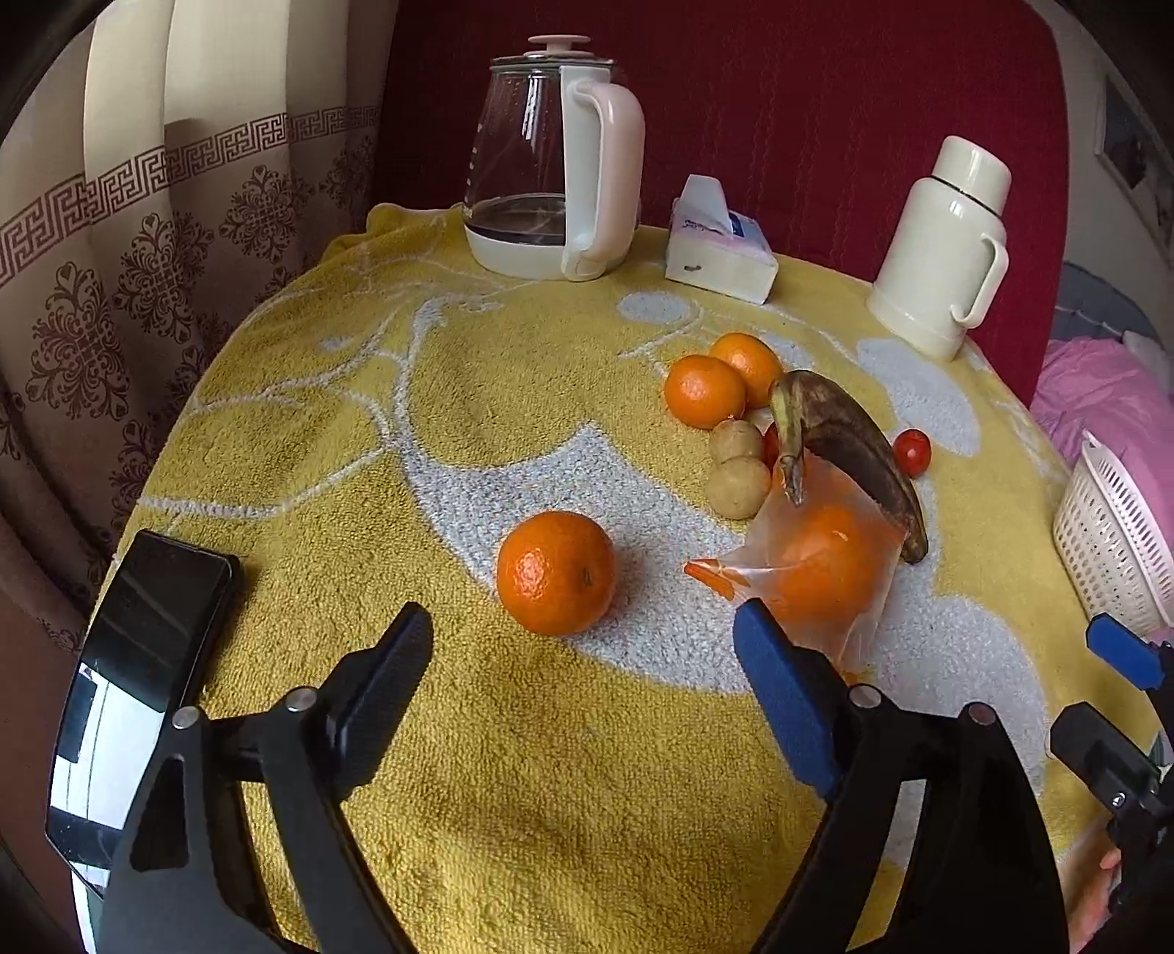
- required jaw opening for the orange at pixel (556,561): 4 centimetres.
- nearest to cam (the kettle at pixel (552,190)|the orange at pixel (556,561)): The orange.
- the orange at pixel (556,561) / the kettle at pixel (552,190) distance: 29 centimetres.
